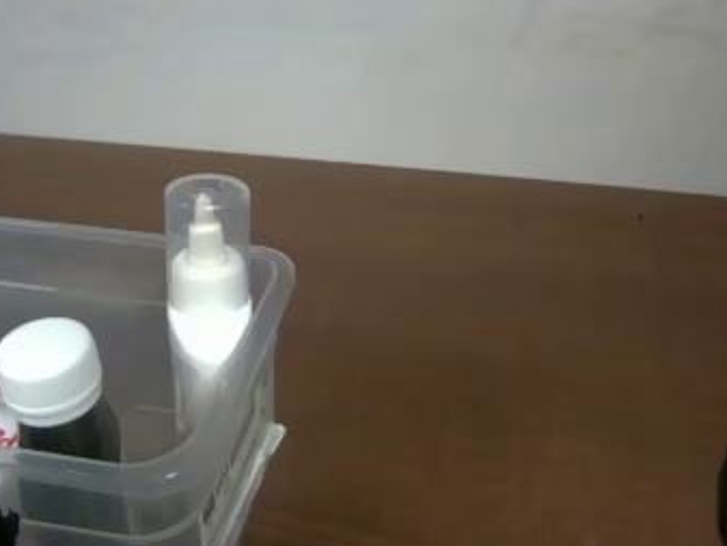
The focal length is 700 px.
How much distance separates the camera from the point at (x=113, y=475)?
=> About 19.5 cm
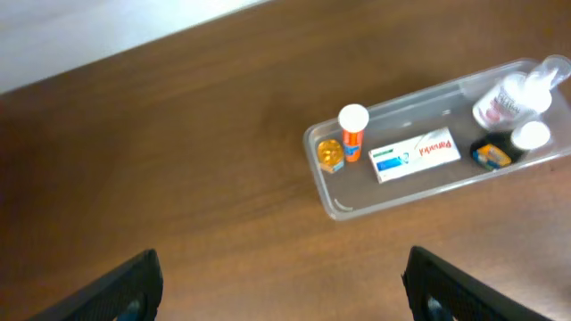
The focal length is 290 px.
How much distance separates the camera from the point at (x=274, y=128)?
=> About 51.0 cm
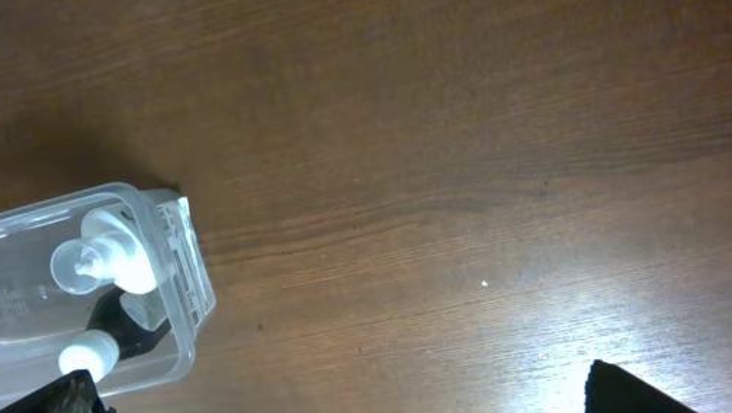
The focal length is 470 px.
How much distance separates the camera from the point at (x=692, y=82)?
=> About 37.1 cm
